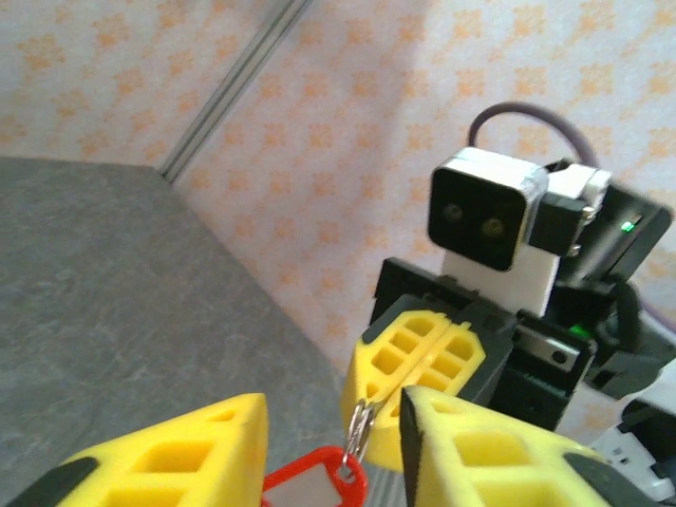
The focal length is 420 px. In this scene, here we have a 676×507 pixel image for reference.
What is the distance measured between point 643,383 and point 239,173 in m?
0.76

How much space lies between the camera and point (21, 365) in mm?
393

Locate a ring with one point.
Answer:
[359,428]

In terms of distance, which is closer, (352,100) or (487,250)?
(487,250)

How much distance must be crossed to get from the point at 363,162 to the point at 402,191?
3.64 inches

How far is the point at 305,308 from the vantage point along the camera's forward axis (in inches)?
33.75

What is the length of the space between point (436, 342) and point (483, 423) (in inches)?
3.71

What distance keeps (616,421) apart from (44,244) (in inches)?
34.35

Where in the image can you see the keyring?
[312,481]

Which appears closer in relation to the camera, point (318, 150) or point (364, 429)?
point (364, 429)

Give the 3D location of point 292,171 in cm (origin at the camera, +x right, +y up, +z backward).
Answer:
(-8.1, 16.5, -82.7)

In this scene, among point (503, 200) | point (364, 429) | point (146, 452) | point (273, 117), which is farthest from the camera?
point (273, 117)

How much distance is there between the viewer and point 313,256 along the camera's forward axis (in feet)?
2.75

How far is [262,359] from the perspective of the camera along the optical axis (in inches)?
25.84

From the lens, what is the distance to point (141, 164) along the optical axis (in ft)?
2.71

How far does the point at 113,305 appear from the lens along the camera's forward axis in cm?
52.4

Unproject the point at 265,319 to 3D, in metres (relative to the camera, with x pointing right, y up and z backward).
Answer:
(-0.120, -0.116, -0.743)

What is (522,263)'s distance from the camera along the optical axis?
0.18 metres

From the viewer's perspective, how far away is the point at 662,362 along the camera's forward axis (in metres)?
0.26
